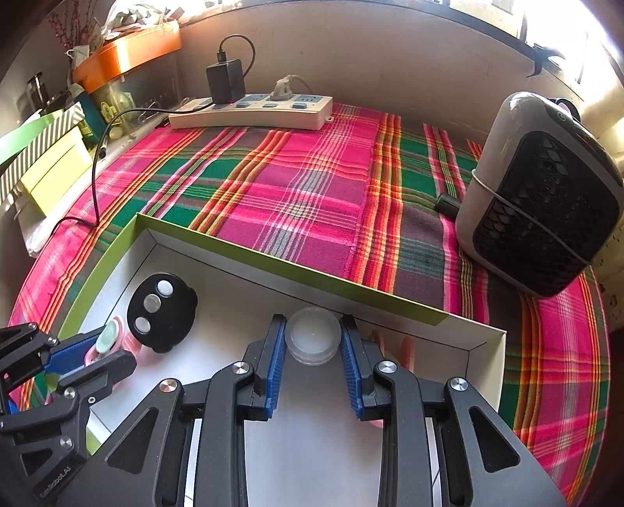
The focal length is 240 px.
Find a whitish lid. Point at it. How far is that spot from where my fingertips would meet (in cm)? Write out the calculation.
Where the fingertips would meet: at (312, 327), depth ≈ 12.9 cm
Whitish lid: at (313, 340), depth ≈ 10.6 cm
Forward = object depth - fingertip depth = 10.6 - 12.9 = -2.3 cm
Right of the fingertips ≈ 0.0 cm
Down from the fingertips ≈ 0.0 cm
Straight-line distance = √(forward² + right² + down²) = √((-2.3)² + 0.0² + 0.0²) = 2.3 cm
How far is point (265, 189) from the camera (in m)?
0.20
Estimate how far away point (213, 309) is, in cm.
13.5
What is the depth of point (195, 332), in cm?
12.6
